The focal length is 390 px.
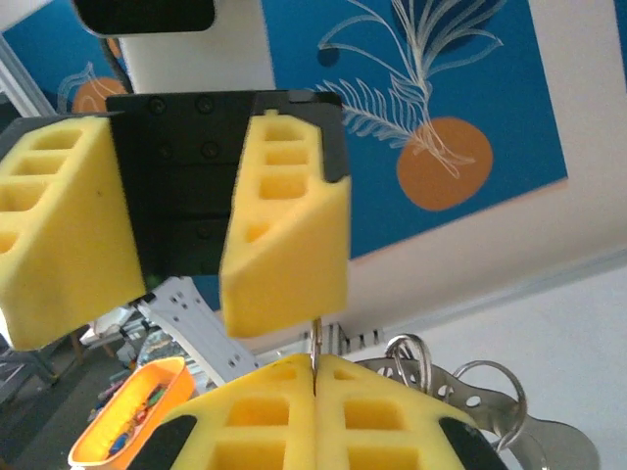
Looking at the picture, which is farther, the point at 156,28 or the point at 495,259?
the point at 495,259

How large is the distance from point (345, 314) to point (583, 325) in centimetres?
41.3

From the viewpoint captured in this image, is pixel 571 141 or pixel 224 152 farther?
pixel 571 141

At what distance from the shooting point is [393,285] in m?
0.772

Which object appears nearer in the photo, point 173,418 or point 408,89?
point 173,418

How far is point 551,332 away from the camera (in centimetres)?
56.4

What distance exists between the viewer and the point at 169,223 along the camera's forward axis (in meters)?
0.141

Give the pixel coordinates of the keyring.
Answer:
[314, 338]

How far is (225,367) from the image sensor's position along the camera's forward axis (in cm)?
47.5

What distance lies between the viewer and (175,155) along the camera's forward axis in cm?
13.3

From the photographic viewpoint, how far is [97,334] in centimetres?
125.1

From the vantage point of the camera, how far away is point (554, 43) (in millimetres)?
580

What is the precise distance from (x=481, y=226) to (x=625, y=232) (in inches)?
10.30

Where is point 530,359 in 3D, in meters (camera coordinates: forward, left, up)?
(0.540, -0.310, -0.177)

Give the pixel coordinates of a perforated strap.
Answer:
(460,382)

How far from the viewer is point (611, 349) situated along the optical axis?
1.645 ft

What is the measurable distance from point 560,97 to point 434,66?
211mm

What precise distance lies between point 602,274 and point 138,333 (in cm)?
124.8

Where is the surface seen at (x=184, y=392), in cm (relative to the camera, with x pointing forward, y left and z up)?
(78.6, 26.0, -32.3)
